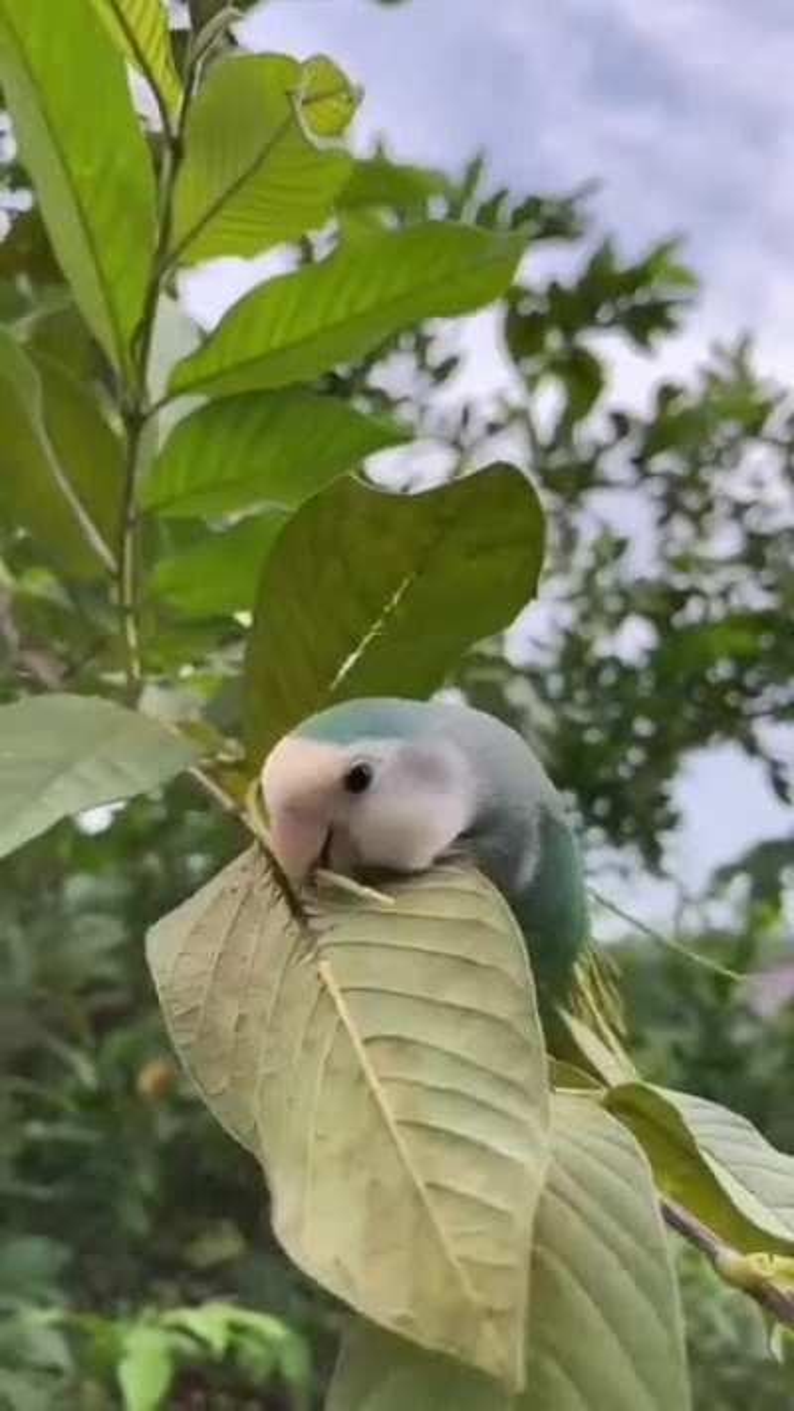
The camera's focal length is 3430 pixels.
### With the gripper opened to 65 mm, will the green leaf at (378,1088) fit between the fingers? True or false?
True.

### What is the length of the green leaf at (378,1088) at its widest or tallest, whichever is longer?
Approximately 97 mm.

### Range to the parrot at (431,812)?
Approximately 623 mm.

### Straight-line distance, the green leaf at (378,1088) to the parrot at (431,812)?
Approximately 80 mm.

